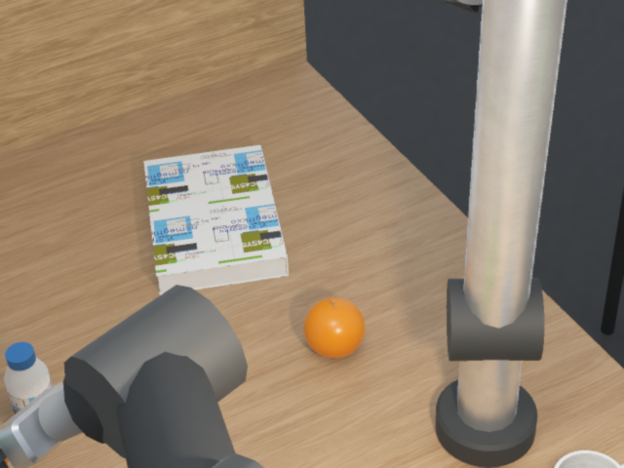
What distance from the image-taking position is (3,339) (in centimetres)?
143.3

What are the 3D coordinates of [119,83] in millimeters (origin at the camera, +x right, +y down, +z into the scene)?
(-281, -220, 1746)

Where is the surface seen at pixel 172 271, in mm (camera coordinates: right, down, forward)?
(-171, 46, 1464)

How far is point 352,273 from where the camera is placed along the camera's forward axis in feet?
4.90

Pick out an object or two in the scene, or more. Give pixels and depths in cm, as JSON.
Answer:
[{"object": "book", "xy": [214, 219], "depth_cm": 153.5}]

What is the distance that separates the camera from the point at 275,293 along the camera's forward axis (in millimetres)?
1473

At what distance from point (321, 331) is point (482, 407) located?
0.700 feet

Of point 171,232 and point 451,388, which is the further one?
point 171,232

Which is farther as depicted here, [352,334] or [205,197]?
[205,197]

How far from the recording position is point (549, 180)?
9.549 ft

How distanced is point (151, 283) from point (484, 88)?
0.66 meters

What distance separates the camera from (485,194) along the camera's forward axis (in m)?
1.03

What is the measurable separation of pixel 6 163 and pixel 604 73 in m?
2.01

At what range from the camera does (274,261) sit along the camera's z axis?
1.48m

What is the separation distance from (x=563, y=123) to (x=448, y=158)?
33.4 cm

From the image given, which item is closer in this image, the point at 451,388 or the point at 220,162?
the point at 451,388

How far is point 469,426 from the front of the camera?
1257 millimetres

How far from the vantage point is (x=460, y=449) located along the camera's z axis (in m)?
1.25
